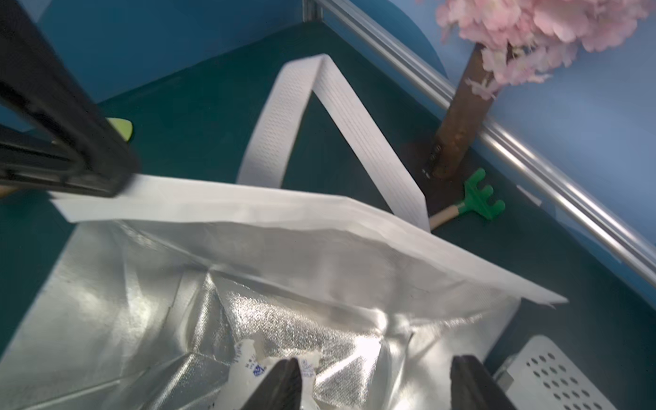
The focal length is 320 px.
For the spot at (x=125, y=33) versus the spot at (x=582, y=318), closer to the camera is the spot at (x=582, y=318).
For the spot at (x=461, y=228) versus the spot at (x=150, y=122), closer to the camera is the spot at (x=461, y=228).
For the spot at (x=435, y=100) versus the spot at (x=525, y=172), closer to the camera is the spot at (x=525, y=172).
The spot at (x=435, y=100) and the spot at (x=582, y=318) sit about 15.6 inches from each other.
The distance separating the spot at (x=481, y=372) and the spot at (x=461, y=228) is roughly 17.1 inches.
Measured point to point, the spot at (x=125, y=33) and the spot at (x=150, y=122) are 5.6 inches apart.
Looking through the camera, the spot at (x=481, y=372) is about 3.3 inches away.
